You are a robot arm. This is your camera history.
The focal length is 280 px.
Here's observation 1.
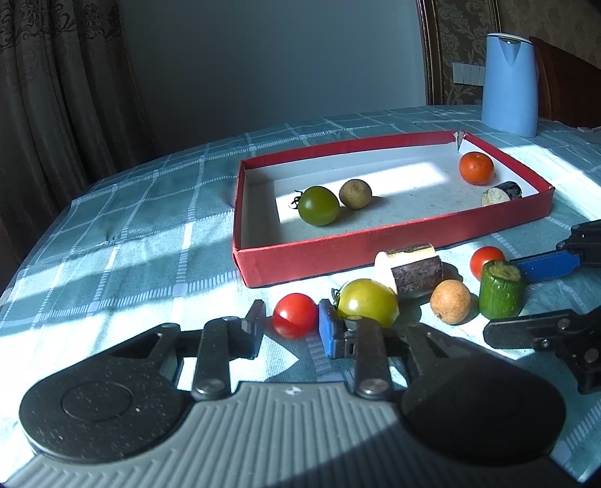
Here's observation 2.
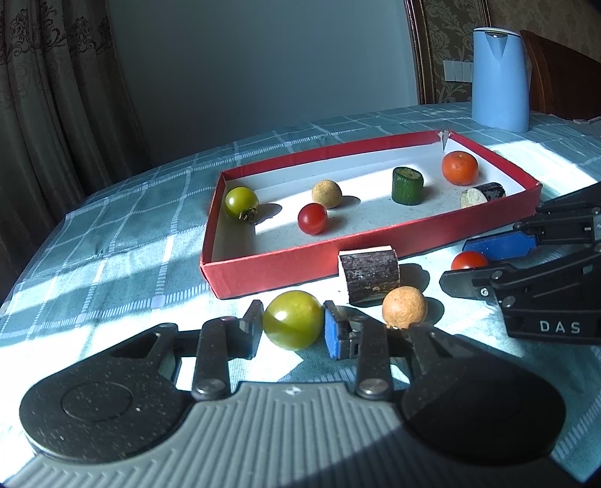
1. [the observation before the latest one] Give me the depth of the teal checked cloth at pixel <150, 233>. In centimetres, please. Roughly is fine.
29 centimeters
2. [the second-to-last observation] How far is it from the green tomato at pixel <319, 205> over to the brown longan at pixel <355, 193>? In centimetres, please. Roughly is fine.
4 centimeters
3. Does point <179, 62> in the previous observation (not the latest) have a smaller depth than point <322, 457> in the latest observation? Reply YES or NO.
NO
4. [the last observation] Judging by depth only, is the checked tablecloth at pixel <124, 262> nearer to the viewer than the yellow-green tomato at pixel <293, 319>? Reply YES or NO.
NO
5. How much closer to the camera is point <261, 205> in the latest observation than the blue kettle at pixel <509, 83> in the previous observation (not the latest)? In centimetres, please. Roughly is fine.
8 centimeters
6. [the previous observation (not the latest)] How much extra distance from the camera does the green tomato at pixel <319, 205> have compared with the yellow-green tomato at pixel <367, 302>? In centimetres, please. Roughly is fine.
9 centimeters
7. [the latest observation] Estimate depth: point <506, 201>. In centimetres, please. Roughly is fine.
18 centimeters
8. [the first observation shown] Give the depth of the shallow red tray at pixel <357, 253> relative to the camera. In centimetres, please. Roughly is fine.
19 centimeters
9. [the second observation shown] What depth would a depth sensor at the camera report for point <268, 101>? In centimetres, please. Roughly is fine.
108 centimeters
